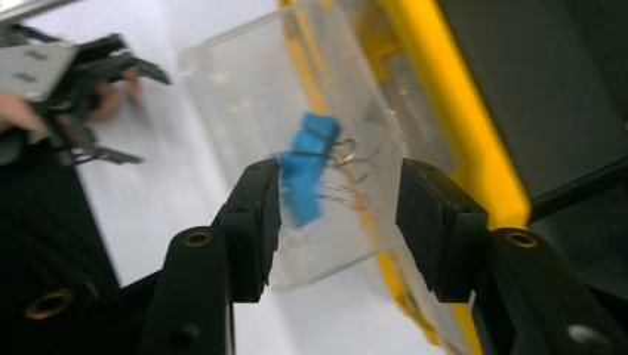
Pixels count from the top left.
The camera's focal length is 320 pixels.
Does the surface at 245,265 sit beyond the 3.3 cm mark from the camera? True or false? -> true
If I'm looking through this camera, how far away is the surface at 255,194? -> about 8.2 cm
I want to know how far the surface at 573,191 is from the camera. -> about 12.3 cm
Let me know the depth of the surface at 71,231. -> about 46.9 cm
